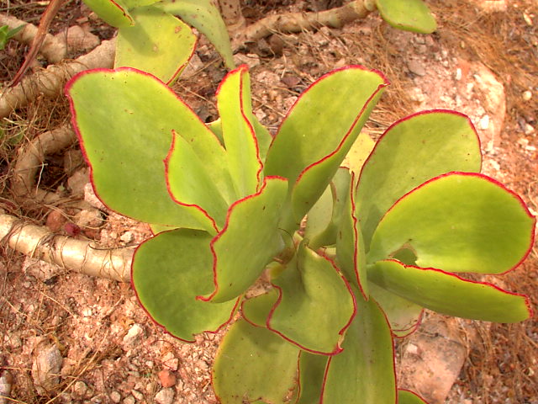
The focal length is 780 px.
How wide must the gripper open to fit around the white rock near (46, 368)? Answer: 2.1 centimeters
Please tell me how long the green leaf near (458, 226) is. Answer: 8.5 centimeters
how long is the thing, the white rock near (46, 368) Answer: 3.6 centimeters
Tell me the distance from the viewpoint to the white rock near (46, 368). Answer: 57.9 centimeters
how wide would u say the green leaf near (458, 226) is Answer: 5.3 centimeters
